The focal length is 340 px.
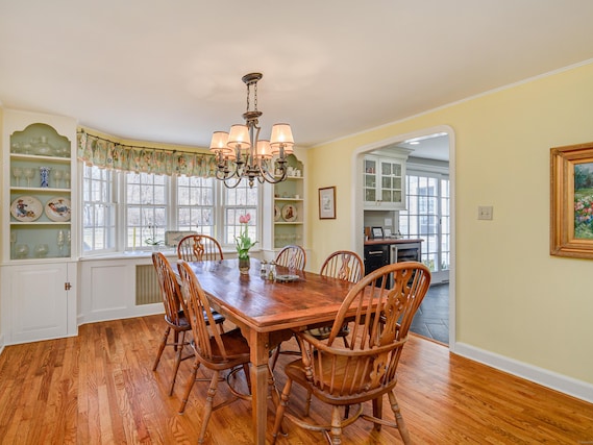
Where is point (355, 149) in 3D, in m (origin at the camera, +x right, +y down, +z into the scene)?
(0.75, -0.93, 4.39)

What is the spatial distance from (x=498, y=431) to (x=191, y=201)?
4286 millimetres

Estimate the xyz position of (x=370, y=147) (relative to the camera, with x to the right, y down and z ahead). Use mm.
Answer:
(886, -905, 4162)

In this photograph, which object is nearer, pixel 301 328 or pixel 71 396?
pixel 301 328

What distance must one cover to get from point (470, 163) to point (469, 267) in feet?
3.10

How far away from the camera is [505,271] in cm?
292

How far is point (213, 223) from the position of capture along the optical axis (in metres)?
5.12

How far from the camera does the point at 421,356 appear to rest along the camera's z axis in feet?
10.2

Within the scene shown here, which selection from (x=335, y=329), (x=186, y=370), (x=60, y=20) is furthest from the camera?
(x=186, y=370)

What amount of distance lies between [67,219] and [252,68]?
8.81 feet

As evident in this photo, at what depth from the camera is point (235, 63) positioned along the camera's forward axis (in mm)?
2335

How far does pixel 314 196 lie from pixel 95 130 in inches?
119

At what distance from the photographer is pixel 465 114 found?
318cm

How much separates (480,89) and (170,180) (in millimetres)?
3873

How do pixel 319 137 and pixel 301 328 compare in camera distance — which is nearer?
pixel 301 328

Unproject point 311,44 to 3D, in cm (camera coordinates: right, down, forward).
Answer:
(9, -110, 211)

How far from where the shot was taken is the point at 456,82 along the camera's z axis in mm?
2776

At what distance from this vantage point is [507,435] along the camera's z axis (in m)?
2.01

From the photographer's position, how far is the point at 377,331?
161 cm

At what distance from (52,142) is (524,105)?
4542 millimetres

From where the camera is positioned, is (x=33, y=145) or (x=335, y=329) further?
(x=33, y=145)

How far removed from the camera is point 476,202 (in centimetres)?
311

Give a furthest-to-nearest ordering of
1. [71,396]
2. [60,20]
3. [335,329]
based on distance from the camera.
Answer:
[71,396], [60,20], [335,329]
